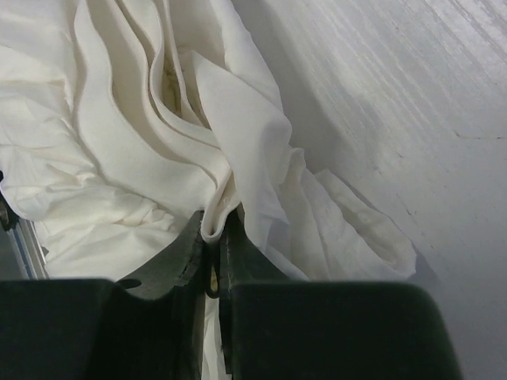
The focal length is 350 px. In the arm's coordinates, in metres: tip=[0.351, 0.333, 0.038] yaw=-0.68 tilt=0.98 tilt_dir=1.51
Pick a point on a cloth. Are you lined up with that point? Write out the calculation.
Cloth: pixel (121, 100)
Spot straight below the gripper: (226, 214)
Error right in the picture ≈ -0.024 m
Error up in the picture ≈ 0.049 m
Picture right, in the arm's axes = (cos(yaw), sin(yaw)) = (cos(-0.68), sin(-0.68)) = (0.778, -0.629)
Picture up, in the arm's axes = (-sin(yaw), cos(yaw)) = (0.629, 0.778)
Move = error right × picture right + error up × picture up = -0.024 × (0.778, -0.629) + 0.049 × (0.629, 0.778) = (0.012, 0.053) m
Goal = tip + move = (0.351, 0.333) + (0.012, 0.053) = (0.363, 0.386) m
Distance to move = √(0.012² + 0.053²) = 0.054 m
Lined up (within 0.02 m)? 0.054 ≥ 0.02, so no
